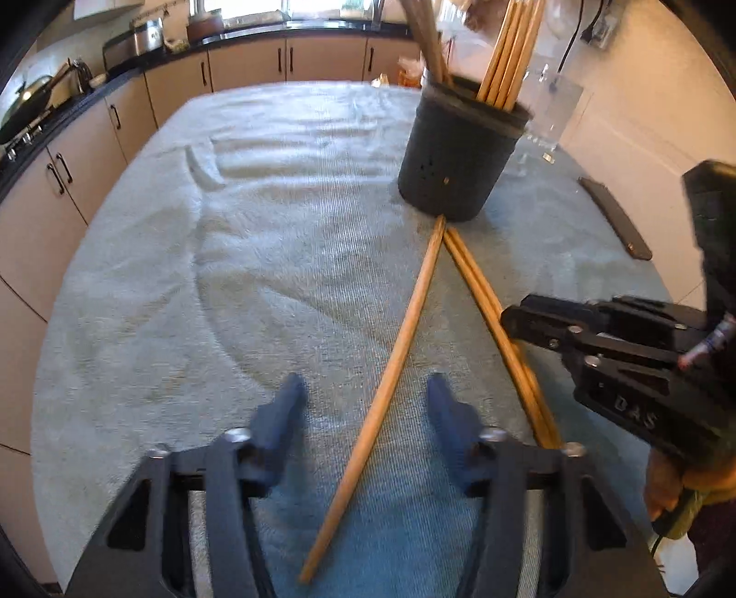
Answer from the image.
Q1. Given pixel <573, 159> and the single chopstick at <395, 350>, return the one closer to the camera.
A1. The single chopstick at <395, 350>

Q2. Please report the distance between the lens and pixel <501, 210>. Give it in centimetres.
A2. 22.7 centimetres

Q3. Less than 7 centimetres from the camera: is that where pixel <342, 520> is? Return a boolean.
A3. False

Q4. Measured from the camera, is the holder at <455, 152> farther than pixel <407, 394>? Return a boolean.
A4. True

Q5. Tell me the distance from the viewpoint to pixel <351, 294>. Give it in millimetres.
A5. 159 millimetres

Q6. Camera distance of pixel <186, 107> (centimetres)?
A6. 30.2 centimetres

